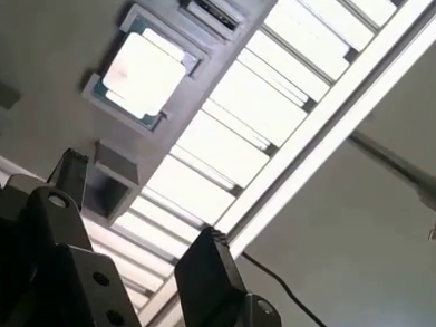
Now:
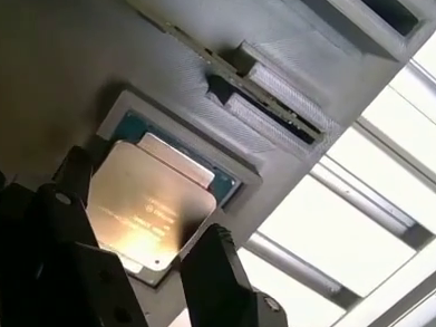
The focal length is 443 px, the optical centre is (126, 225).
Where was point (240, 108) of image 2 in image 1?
[195, 10]
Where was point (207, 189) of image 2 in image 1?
[180, 62]
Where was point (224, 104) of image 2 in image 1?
[186, 9]
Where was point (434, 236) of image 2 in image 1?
[316, 103]
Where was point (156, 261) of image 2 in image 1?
[152, 108]
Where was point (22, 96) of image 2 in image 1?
[78, 9]
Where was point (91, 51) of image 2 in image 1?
out of view
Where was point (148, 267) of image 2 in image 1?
[148, 112]
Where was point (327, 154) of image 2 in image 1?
[249, 48]
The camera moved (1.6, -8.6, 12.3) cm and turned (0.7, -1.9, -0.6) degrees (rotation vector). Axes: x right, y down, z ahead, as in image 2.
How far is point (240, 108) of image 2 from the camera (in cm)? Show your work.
In image 1: (195, 10)
Lens distortion: small
Without the rotation = (195, 10) rotated by (-0.7, 1.9, 0.6) degrees = (212, 16)
Disparity in y = 16 − 108 = -92 px
Pixels from centre = 16 − 225 = -209 px
Depth = (focal length × move down − pixels from centre × move ahead) / disparity = (443 × (-8.6) − (-209) × 12.3) / (-92) = (-3809.8 − (-2570.7)) / (-92) = -1239.1 / (-92) = 13.5 cm
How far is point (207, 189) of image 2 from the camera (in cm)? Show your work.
In image 1: (180, 62)
Lens distortion: small
Without the rotation = (180, 62) rotated by (-0.7, 1.9, 0.6) degrees = (196, 68)
Disparity in y = 68 − 189 = -121 px
Pixels from centre = 68 − 225 = -157 px
Depth = (focal length × move down − pixels from centre × move ahead) / disparity = (443 × (-8.6) − (-157) × 12.3) / (-121) = (-3809.8 − (-1931.1)) / (-121) = -1878.7 / (-121) = 15.5 cm
